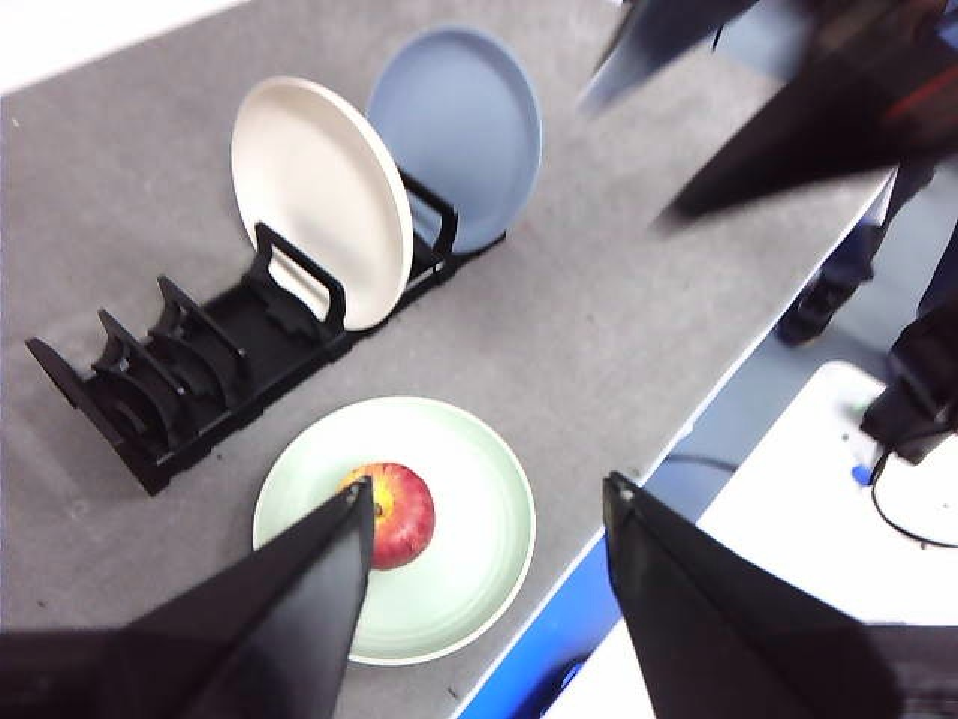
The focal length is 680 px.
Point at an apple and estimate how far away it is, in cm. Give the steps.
Location: (404, 523)
Opposite edges: (372, 462), (413, 557)
Apparent size = √((413 − 372)² + (557 − 462)²) = 103 px
True size ≈ 7.0 cm
Distance from the camera = focal length × true size / apparent size = 680 × 7.0 / 103 = 46.2 cm
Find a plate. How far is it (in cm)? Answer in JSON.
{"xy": [315, 171], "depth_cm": 55.4}
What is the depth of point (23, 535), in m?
0.483
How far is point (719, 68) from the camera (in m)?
0.911
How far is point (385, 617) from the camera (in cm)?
46.7
